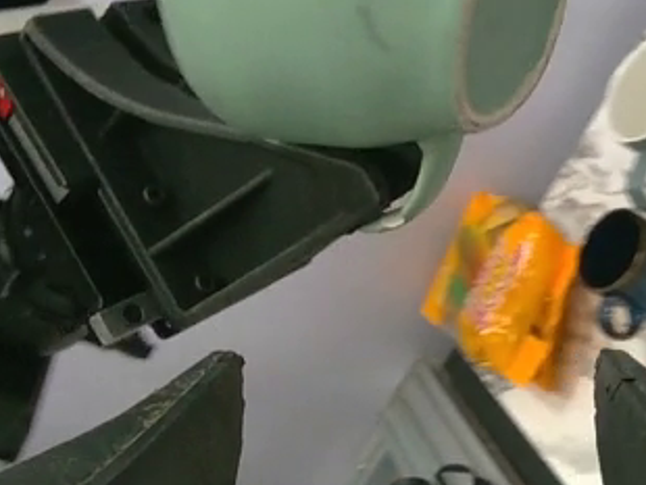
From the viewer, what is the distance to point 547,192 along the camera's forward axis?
2.660ft

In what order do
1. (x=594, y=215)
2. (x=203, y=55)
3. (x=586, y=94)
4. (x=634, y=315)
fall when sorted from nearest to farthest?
(x=203, y=55) → (x=634, y=315) → (x=594, y=215) → (x=586, y=94)

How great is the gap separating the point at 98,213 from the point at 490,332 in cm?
44.7

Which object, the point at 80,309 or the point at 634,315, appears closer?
the point at 80,309

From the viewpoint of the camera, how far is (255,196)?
23.4cm

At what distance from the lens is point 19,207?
288mm

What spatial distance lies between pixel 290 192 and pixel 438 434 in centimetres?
58.7

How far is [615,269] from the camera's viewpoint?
1.868 feet

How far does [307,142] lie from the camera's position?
201mm

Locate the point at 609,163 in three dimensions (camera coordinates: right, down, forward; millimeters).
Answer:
(255, -71, 704)

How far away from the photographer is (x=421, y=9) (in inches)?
6.02

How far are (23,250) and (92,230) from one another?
0.05m

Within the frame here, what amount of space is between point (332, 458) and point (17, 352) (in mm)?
574

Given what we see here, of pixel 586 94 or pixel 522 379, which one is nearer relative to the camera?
pixel 522 379

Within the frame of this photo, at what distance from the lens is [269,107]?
18.5 centimetres

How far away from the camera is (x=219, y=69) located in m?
0.18

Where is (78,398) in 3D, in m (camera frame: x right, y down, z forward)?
(-0.218, 0.142, 0.777)

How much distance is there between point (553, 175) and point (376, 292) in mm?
213

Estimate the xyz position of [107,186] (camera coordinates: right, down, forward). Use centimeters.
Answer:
(-6.1, -1.6, 24.8)

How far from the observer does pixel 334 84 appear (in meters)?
0.17

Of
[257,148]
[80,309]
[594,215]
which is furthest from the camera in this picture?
[594,215]

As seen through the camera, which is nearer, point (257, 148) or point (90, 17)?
point (257, 148)

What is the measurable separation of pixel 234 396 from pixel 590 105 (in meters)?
0.72
